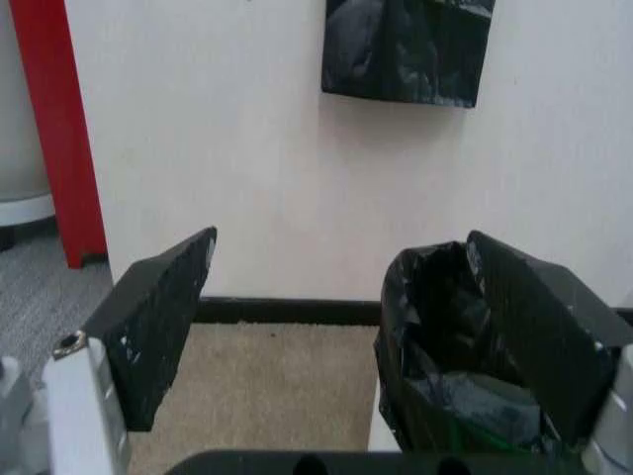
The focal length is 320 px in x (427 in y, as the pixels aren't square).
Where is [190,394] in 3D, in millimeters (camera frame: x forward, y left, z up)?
(592, 235, -214)

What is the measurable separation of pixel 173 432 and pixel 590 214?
0.941 meters

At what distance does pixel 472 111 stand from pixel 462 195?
13.3 cm

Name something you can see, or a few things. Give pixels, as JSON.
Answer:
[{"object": "garbage bag", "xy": [445, 337]}]

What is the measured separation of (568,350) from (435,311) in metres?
0.453

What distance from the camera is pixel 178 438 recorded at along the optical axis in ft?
1.745

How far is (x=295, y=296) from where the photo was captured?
2.406 feet

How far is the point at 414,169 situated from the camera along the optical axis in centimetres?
64.5

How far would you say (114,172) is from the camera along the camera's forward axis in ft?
1.908

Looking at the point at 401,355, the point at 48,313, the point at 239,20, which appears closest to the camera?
the point at 401,355

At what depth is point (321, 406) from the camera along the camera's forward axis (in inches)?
24.08

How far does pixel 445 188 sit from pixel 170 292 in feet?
2.172

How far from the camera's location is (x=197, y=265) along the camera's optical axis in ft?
0.357

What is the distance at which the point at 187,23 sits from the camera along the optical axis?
507 millimetres

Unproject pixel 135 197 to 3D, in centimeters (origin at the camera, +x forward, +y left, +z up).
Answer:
(60.3, 34.6, 6.3)

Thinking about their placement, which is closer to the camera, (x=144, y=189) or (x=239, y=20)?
(x=239, y=20)

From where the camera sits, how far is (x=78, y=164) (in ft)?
2.311

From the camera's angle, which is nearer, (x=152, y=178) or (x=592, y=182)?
(x=152, y=178)
